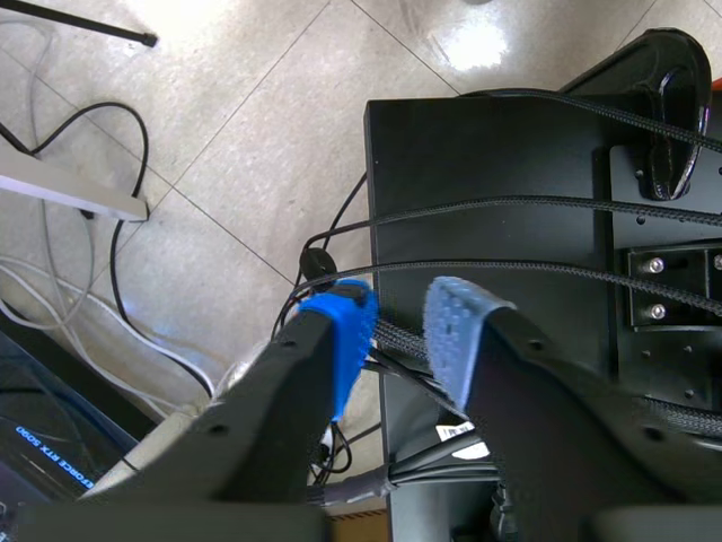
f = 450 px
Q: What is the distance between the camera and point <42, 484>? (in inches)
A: 28.0
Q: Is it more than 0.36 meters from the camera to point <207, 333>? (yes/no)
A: Yes.
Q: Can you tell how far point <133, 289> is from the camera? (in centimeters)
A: 77.3
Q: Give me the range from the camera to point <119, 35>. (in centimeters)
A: 72.8
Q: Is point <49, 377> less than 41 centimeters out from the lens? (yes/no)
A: No.
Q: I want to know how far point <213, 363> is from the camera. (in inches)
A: 31.0
